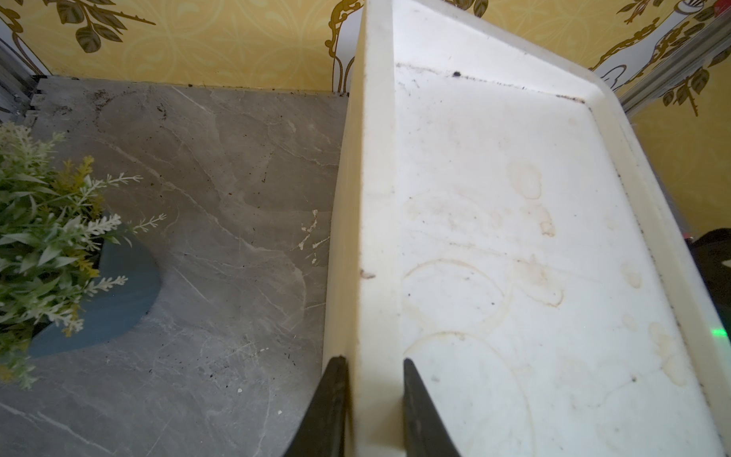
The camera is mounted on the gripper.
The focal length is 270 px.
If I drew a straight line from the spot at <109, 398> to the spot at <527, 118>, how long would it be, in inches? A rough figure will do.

I'd say 17 in.

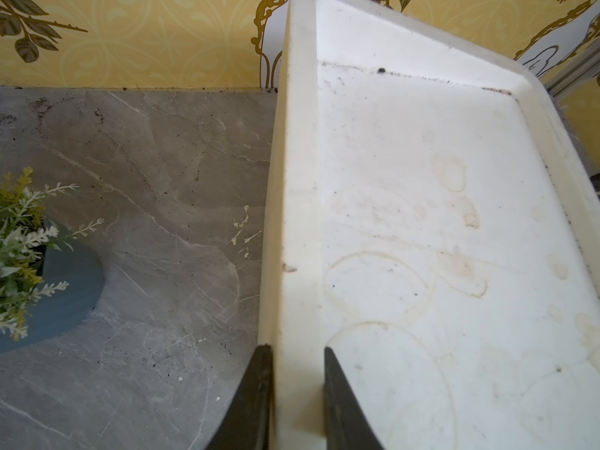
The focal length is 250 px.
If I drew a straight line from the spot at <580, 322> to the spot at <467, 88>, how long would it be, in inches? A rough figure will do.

I'd say 6 in.

